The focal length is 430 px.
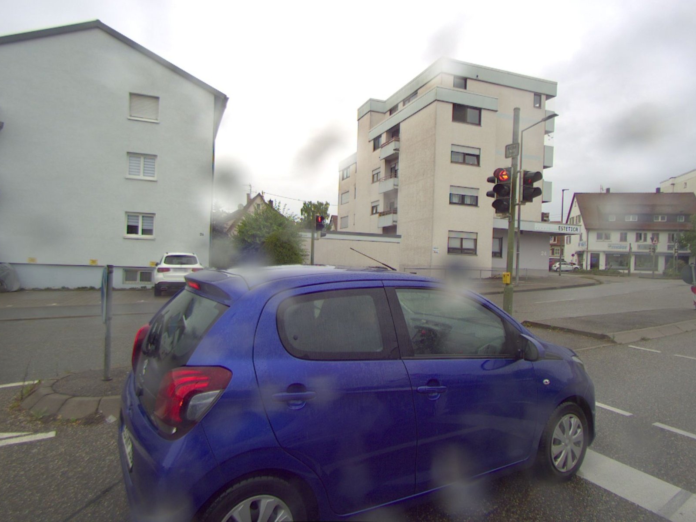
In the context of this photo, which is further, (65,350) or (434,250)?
(434,250)

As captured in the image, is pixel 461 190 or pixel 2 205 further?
pixel 461 190

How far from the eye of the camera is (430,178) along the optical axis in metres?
29.7

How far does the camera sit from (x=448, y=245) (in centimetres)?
3036

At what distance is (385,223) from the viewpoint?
120 ft

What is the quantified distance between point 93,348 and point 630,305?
2092cm

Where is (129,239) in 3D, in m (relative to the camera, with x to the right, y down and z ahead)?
(-10.01, -0.93, 19.13)

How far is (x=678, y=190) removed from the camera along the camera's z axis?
72369 millimetres

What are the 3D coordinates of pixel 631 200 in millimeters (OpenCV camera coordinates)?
(45801, -9333, 71742)

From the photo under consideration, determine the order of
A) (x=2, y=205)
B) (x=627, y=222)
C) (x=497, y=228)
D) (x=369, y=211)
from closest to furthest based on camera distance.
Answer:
(x=2, y=205) → (x=497, y=228) → (x=369, y=211) → (x=627, y=222)

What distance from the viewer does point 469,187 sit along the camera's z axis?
30869mm

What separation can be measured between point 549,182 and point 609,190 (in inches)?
1854

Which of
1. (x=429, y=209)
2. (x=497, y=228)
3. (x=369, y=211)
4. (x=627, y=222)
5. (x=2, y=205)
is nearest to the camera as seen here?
(x=2, y=205)

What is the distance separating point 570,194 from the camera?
7555 centimetres

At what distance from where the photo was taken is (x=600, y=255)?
69631mm

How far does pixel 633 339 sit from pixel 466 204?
23.3m

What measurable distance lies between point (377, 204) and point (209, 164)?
19.0 meters

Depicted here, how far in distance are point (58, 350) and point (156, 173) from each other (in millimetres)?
8655

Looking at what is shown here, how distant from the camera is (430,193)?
29.7m

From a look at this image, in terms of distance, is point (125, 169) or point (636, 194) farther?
point (636, 194)

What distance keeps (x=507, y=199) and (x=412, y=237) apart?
2365cm

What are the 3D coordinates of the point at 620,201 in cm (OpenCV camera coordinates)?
(4413, -930, 7200)

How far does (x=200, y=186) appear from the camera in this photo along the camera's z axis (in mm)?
20303
